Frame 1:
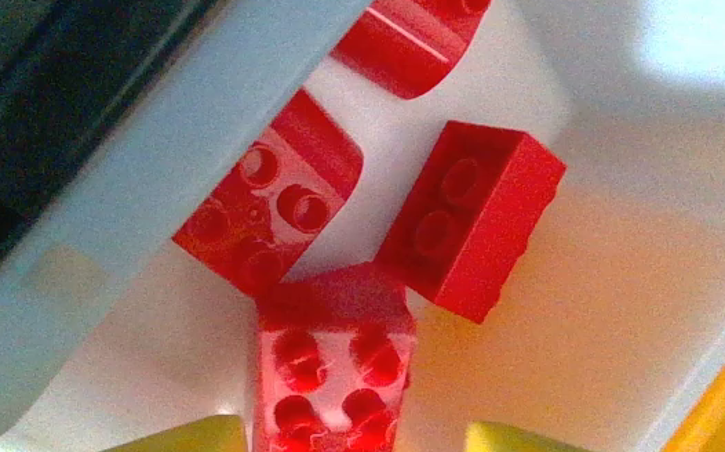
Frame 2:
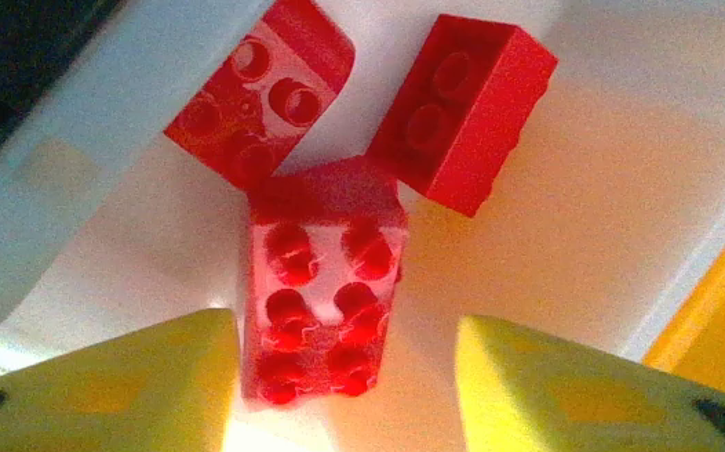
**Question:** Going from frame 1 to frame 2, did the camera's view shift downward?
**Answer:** Yes

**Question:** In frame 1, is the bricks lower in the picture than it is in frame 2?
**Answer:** Yes

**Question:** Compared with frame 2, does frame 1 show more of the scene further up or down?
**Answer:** Up

